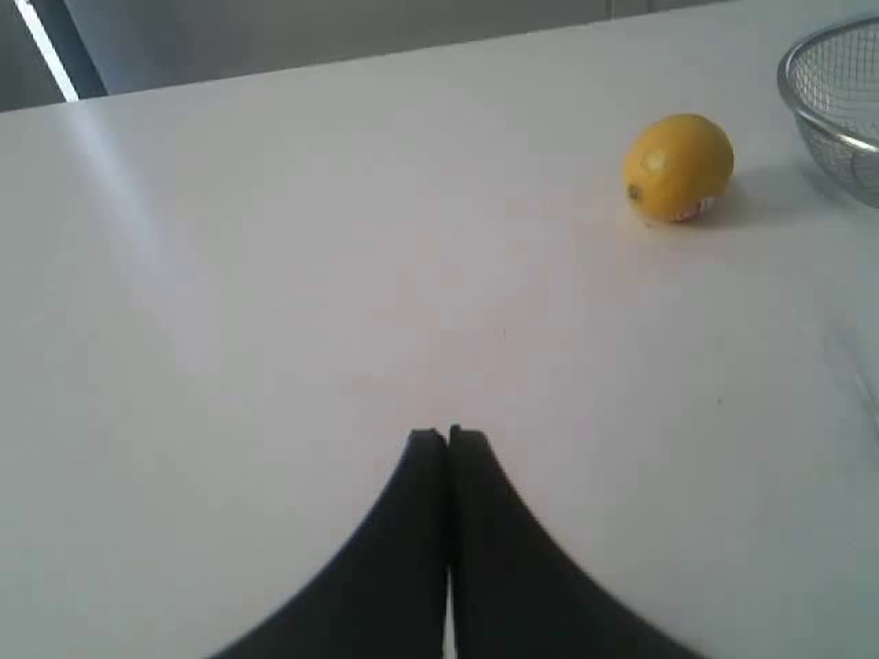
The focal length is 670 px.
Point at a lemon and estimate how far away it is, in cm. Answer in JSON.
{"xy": [679, 164], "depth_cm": 36.7}
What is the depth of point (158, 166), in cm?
55.0
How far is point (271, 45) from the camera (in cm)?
105.2
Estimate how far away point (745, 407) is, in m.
0.293
